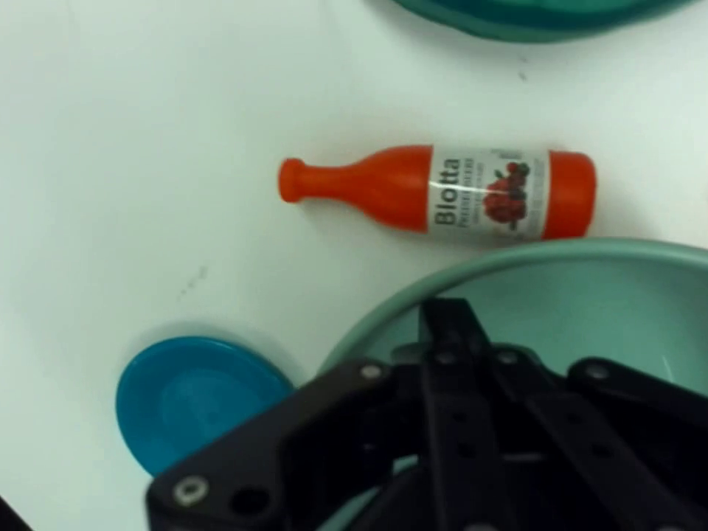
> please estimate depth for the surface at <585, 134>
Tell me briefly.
Depth: 20.0 cm.
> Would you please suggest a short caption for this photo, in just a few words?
Robot gripper above colourful tableware
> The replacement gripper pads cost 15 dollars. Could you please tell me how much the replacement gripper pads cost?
The replacement gripper pads cost 15 dollars.
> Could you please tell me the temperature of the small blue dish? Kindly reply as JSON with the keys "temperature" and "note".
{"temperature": null, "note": "I'm sorry, but the temperature can't be told from a photo."}
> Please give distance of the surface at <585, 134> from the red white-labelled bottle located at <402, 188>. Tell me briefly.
roughly 7.1 cm
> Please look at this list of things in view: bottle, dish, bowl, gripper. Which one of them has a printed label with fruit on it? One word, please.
Bottle
